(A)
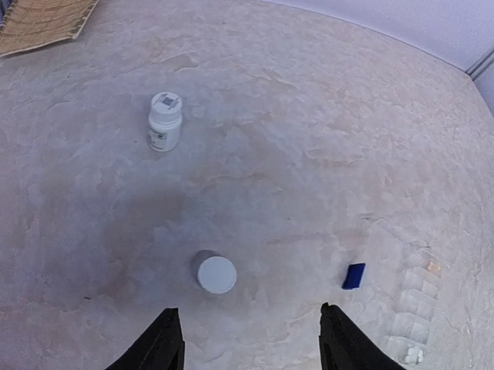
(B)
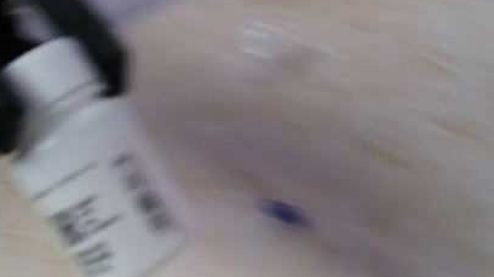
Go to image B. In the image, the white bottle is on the left.
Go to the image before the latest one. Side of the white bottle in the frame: left.
